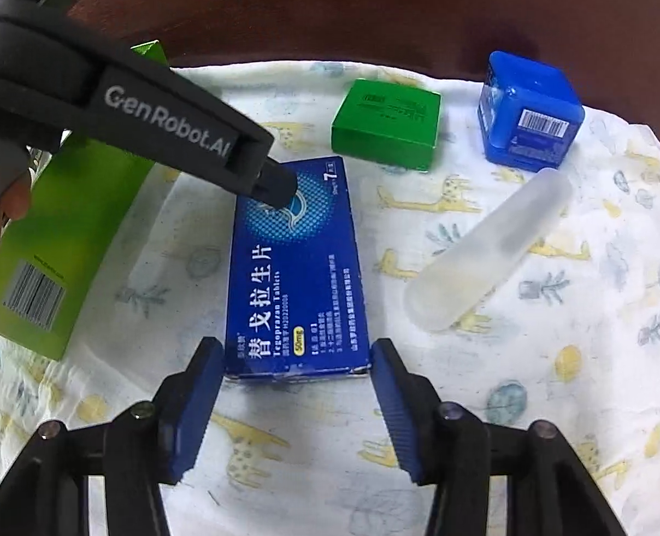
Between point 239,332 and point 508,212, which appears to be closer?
point 239,332

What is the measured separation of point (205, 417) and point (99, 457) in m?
0.04

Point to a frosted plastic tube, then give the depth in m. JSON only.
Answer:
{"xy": [483, 253], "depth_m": 0.151}

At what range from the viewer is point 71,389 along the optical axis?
124 mm

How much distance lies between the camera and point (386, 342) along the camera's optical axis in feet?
0.38

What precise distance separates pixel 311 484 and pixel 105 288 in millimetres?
143

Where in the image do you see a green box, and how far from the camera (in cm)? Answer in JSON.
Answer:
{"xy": [384, 122], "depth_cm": 17.1}

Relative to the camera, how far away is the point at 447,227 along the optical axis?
16.0cm

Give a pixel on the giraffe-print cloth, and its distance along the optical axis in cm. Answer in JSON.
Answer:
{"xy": [558, 395], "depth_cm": 11.6}

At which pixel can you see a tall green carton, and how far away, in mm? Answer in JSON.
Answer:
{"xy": [70, 231], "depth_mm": 133}

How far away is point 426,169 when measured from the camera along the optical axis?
17.5 centimetres

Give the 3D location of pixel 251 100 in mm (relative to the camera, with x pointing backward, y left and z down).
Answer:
(-219, 56, -123)

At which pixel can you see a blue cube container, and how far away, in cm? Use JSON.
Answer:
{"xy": [528, 111], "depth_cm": 14.0}

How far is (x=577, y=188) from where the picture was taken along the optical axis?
0.550 feet

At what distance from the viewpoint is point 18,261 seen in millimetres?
101

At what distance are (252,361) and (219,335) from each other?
1.07 inches

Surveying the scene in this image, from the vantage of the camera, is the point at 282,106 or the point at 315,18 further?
the point at 282,106

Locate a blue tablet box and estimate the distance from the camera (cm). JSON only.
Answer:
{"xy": [299, 269], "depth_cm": 13.7}

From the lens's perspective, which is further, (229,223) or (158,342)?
(229,223)

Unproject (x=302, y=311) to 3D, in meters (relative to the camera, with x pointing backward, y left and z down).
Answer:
(-0.129, 0.010, 0.017)

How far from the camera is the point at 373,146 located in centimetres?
17.4

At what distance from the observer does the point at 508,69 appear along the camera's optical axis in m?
0.14

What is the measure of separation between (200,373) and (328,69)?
0.20 metres
